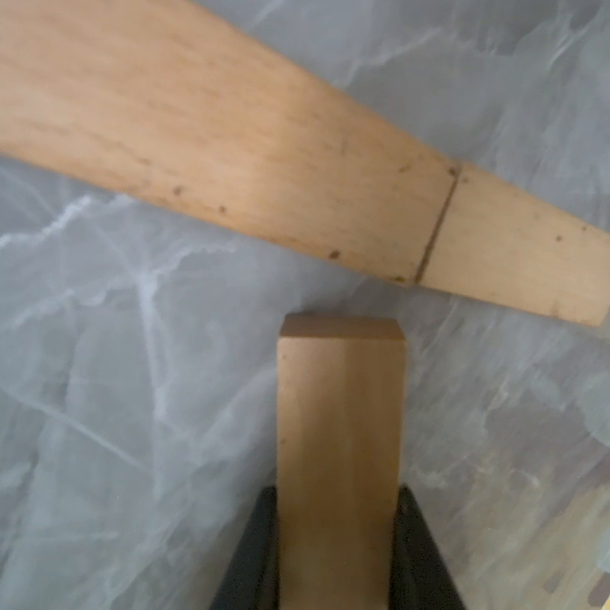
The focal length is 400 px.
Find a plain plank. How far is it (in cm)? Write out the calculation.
Position in the image: (337, 356)
Edges: (277, 479), (397, 480)
Size in the image = sqrt((397 - 277)^2 + (480 - 479)^2) = 120 px
True size ≈ 2.5 cm
Distance = focal length * true size / size in the image = 400 * 2.5 / 120 = 8.3 cm
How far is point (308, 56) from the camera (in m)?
0.072
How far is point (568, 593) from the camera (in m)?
0.232
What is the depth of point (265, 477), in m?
0.099
